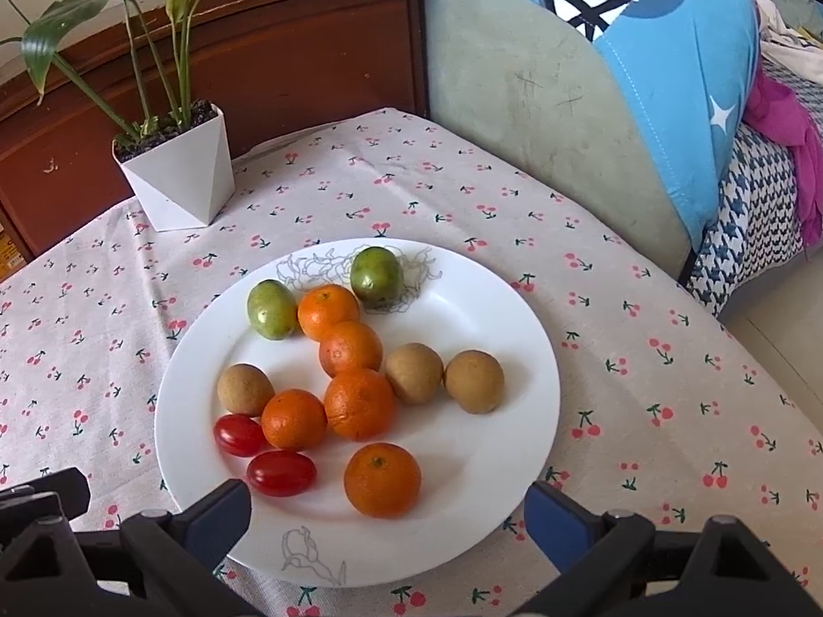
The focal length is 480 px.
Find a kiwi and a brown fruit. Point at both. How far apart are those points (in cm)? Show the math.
Kiwi: pixel (244, 389), depth ≈ 22.3 cm
Brown fruit: pixel (413, 366), depth ≈ 21.6 cm
Difference across the image ≈ 8.0 cm
Depth difference = 22.3 − 21.6 = 0.7 cm
Distance = √(difference across the image² + depth difference²) = √(8.0² + 0.7²) = 8.0 cm
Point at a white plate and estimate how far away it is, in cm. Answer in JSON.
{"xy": [478, 462], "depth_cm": 20.7}
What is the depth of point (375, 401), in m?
0.21
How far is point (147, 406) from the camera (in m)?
0.26
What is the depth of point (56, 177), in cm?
33.3
